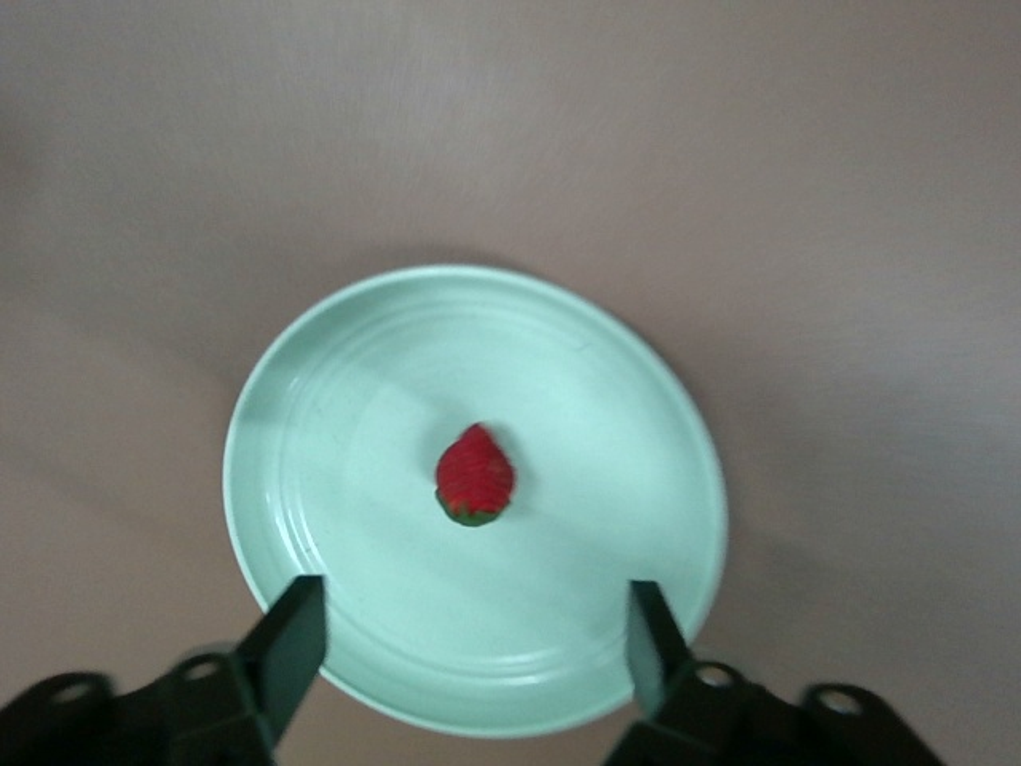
- Is the width of the red strawberry near (473, 469) larger than 6.3 cm?
= nope
- Does the plate near (476, 631) need to move down or up in the image so that it reaches the red strawberry near (473, 469)?
= up
